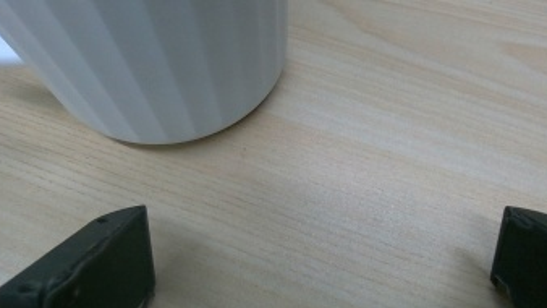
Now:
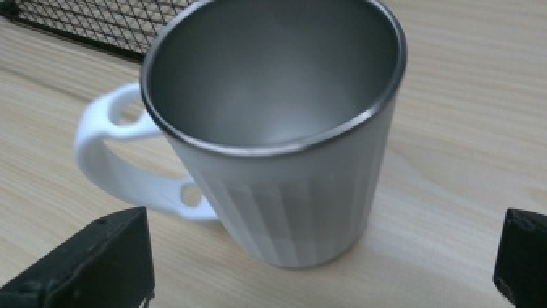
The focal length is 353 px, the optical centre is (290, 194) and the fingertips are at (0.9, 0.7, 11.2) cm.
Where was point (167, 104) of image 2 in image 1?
out of view
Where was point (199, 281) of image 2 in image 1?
[12, 176]
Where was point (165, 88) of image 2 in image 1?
out of view
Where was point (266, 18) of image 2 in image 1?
out of view
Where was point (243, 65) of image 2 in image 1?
out of view
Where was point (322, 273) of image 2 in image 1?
[208, 151]
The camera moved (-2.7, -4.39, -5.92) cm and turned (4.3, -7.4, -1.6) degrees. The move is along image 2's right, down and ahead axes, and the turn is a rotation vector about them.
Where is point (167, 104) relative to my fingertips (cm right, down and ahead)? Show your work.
Match in image 1: out of view, so can't triangulate
Depth by eye ~ 12.1 cm
Right of the camera = (x - centre x) * depth / focal length = (167 - 290) * 12.1 / 353 = -4.2 cm
Down from the camera = (y - centre y) * depth / focal length = (104 - 194) * 12.1 / 353 = -3.1 cm
Offset = (right, down, depth) - fingertips = (-4.2, -3.1, 12.1) - (0.9, 0.7, 11.2) = (-5.1, -3.8, 0.9) cm
Between the fingers? no
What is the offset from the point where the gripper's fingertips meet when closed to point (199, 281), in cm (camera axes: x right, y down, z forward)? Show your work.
Match in image 1: (12, 176)
Lens distortion: small
With the camera's turn undone = (12, 176) rotated by (-4.3, 7.4, 1.6) degrees = (80, 196)
Parallax in x = 80 - 199 = -119 px
Pixels from centre = 80 - 290 = -210 px
Depth = (focal length * move right - pixels from centre * move ahead) / parallax = (353 * (-2.7) - (-210) * (-5.92)) / (-119) = (-953.1 - 1243.2) / (-119) = -2196.3 / (-119) = 18.5 cm
Right of the camera = (x - centre x) * depth / focal length = (199 - 290) * 18.5 / 353 = -4.8 cm
Down from the camera = (y - centre y) * depth / focal length = (281 - 194) * 18.5 / 353 = 4.6 cm
Offset = (right, down, depth) - fingertips = (-4.8, 4.6, 18.5) - (0.9, 0.7, 11.2) = (-5.7, 3.9, 7.3) cm
Between the fingers? no
